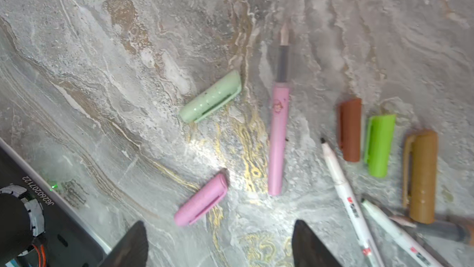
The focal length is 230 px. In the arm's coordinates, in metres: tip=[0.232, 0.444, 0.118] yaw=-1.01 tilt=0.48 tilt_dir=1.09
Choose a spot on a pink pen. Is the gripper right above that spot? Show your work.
Pink pen: at (281, 87)
Going straight down, the gripper lands at: (248, 160)
Error right in the picture: about 0.025 m
Error up in the picture: about 0.057 m
Picture right, in the arm's axes = (cos(yaw), sin(yaw)) = (cos(-1.01), sin(-1.01)) = (0.532, -0.847)
Picture up, in the arm's axes = (-sin(yaw), cos(yaw)) = (0.847, 0.532)
Move = error right * picture right + error up * picture up = 0.025 * (0.532, -0.847) + 0.057 * (0.847, 0.532) = (0.062, 0.009) m
New position = tip + move = (0.232, 0.444) + (0.062, 0.009) = (0.294, 0.453) m
Distance to move = sqrt(0.062^2 + 0.009^2) = 0.063 m
Lined up (within 0.02 m)? 0.063 >= 0.02, so no
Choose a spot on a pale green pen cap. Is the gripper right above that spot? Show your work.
Pale green pen cap: at (216, 96)
Going straight down, the gripper lands at: (248, 160)
Error right in the picture: about -0.024 m
Error up in the picture: about 0.050 m
Picture right, in the arm's axes = (cos(yaw), sin(yaw)) = (cos(-1.01), sin(-1.01)) = (0.532, -0.847)
Picture up, in the arm's axes = (-sin(yaw), cos(yaw)) = (0.847, 0.532)
Move = error right * picture right + error up * picture up = -0.024 * (0.532, -0.847) + 0.050 * (0.847, 0.532) = (0.030, 0.047) m
New position = tip + move = (0.232, 0.444) + (0.030, 0.047) = (0.262, 0.491) m
Distance to move = sqrt(0.030^2 + 0.047^2) = 0.056 m
Lined up (within 0.02 m)? 0.056 >= 0.02, so no
